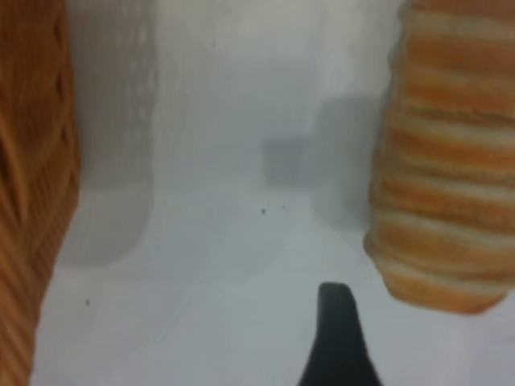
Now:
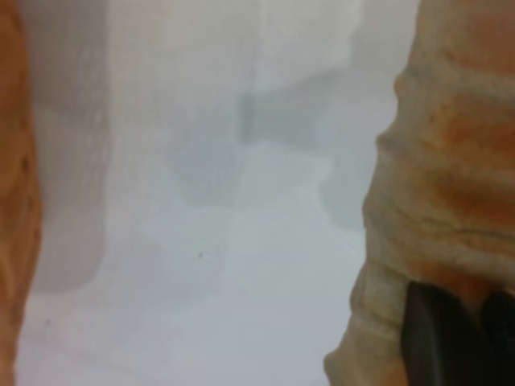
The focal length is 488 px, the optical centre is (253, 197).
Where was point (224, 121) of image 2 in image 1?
[288, 34]
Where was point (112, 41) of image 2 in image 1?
out of view
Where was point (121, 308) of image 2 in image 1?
[170, 281]
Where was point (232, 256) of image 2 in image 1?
[300, 213]
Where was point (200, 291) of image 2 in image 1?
[262, 258]
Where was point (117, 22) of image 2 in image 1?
out of view
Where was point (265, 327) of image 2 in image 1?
hidden
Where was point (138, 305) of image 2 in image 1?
[190, 277]
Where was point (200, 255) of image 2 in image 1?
[261, 212]
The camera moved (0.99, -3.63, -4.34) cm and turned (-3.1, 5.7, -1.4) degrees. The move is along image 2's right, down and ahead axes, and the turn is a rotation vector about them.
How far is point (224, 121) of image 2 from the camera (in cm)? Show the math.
Match in image 1: (288, 34)
Lens distortion: small
Corrected for the turn = (288, 34) rotated by (3.1, -5.7, 1.4) degrees = (244, 5)
Parallax in y = 5 - 121 = -116 px
Pixels from centre = 5 - 197 = -192 px
Depth = (focal length * move down - pixels from centre * move ahead) / parallax = (488 * (-3.63) - (-192) * (-4.34)) / (-116) = (-1771.44 - 833.28) / (-116) = -2604.72 / (-116) = 22.5 cm
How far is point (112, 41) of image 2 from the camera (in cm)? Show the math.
Match in image 1: out of view, so can't triangulate
Estimated depth ≈ 21.1 cm
